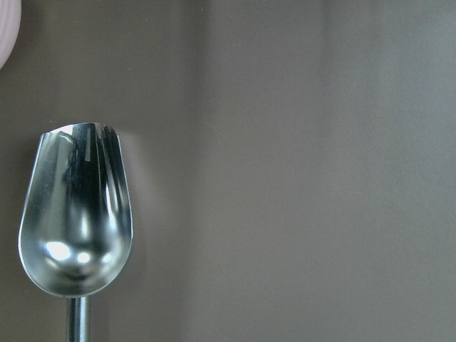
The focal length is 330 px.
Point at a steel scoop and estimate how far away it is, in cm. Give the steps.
Position in the image: (76, 231)
Opposite edges: (64, 295), (97, 123)
Size in the image = √((97 − 64)² + (295 − 123)²) = 175 px
Physical size ≈ 14.6 cm
Distance from the camera = focal length × physical size / size in the image = 330 × 14.6 / 175 = 27.5 cm
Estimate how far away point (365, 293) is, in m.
0.298
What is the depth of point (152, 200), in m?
0.303
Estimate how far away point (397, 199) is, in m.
0.291
